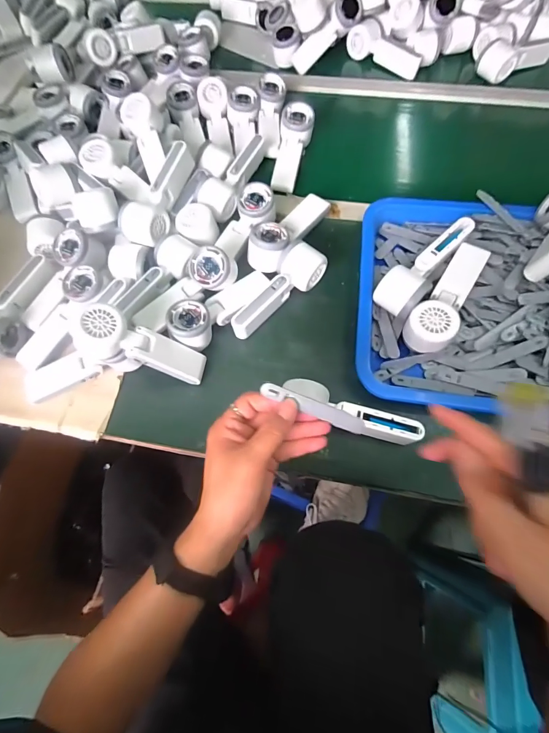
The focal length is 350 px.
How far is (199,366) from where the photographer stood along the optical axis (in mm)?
458

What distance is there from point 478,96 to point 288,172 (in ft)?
1.591

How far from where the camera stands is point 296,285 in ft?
1.631

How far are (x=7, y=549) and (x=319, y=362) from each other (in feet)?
2.781

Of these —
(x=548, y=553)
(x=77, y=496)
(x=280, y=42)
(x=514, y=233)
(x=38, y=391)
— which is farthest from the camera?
(x=77, y=496)

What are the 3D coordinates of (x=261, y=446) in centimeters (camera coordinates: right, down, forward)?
(-1.1, 6.6, 28.9)

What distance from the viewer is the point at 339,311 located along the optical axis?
0.512 meters

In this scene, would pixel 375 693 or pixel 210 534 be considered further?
pixel 375 693

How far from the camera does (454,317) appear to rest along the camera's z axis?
1.416 feet

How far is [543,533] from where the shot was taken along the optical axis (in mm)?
226

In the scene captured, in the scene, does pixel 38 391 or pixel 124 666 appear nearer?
pixel 124 666

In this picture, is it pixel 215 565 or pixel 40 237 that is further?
pixel 40 237

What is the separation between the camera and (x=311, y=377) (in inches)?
18.60

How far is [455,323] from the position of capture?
0.430 m

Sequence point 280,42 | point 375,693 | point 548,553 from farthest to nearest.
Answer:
point 280,42
point 375,693
point 548,553

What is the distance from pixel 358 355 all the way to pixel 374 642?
1.006 feet

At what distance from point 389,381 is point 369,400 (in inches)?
1.41

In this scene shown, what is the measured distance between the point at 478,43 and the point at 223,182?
0.678 meters

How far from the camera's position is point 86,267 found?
18.95 inches

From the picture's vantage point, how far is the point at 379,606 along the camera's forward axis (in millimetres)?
390

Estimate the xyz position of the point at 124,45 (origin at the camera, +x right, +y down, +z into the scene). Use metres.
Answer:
(-0.313, -0.669, 0.674)

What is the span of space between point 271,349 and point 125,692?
0.374 meters

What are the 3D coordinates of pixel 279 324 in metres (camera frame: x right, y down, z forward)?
(0.006, -0.063, 0.501)
